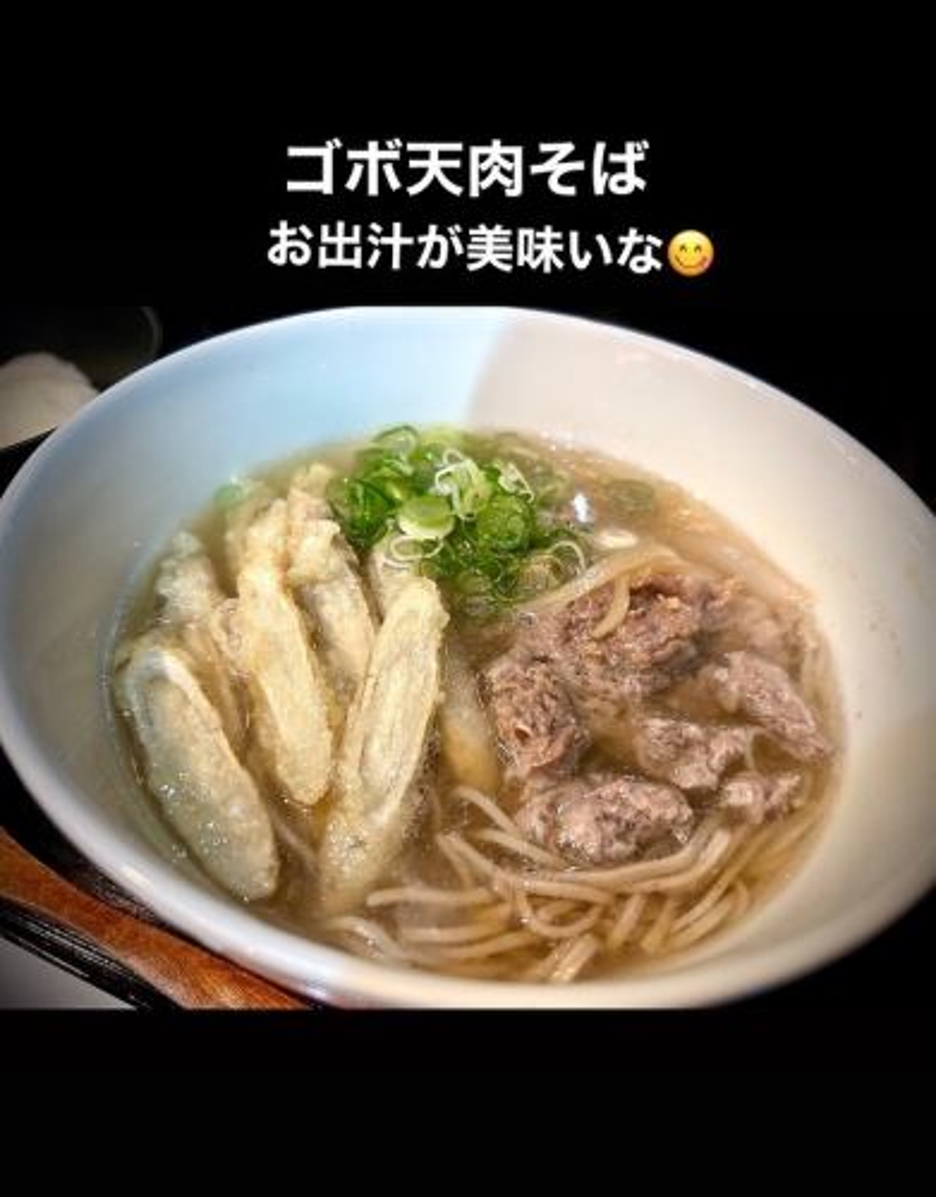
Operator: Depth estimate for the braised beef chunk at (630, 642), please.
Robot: 37.8 centimeters
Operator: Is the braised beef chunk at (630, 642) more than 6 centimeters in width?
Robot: no
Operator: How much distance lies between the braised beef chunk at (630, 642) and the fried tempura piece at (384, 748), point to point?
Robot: 6.6 centimeters
